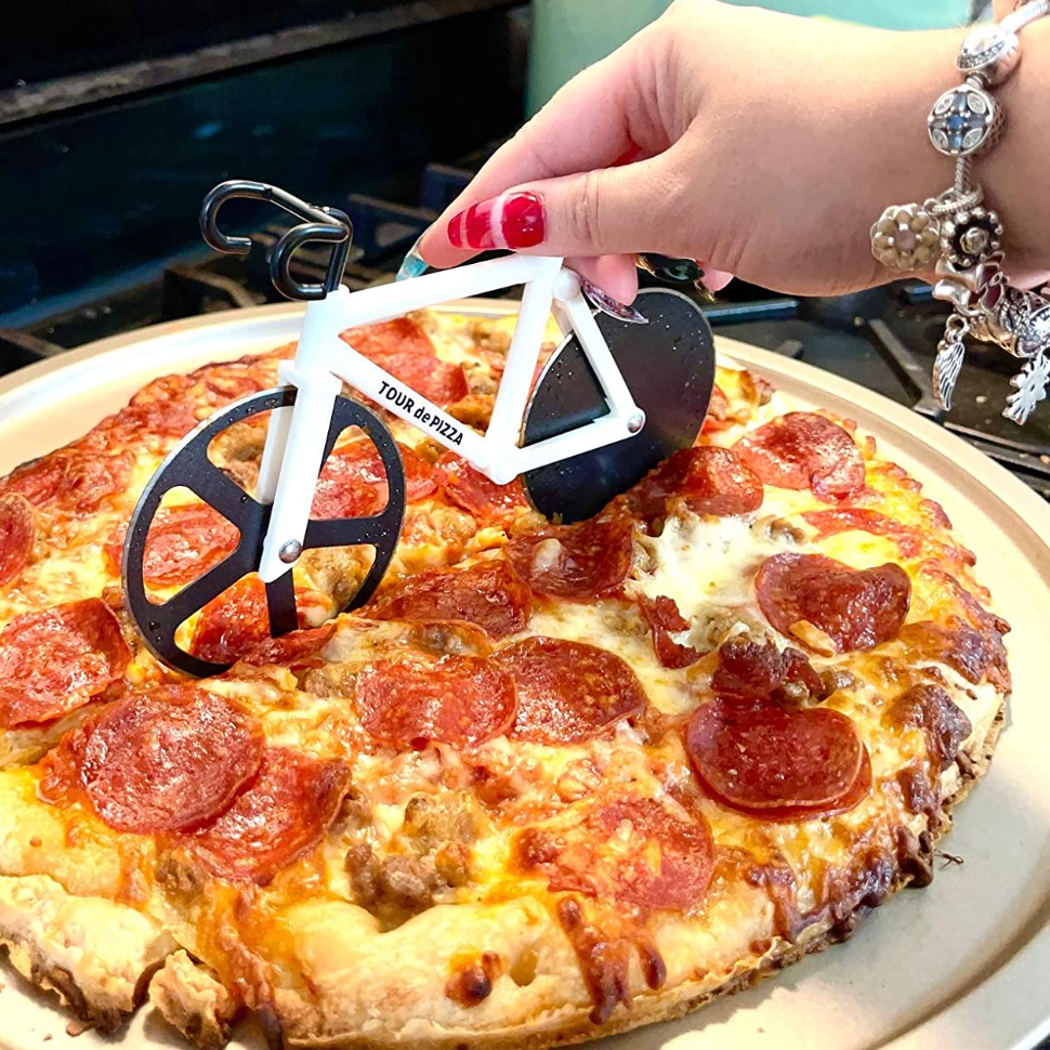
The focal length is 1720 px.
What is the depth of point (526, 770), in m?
0.398
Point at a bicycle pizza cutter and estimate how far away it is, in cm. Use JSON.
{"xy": [523, 429], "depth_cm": 47.0}
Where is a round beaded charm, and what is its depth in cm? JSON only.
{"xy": [905, 237], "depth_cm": 34.3}
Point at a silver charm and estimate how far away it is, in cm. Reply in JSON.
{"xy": [948, 362], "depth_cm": 37.5}
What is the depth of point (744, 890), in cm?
37.4
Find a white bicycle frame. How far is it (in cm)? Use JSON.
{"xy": [409, 406], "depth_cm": 42.7}
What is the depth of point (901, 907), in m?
0.394
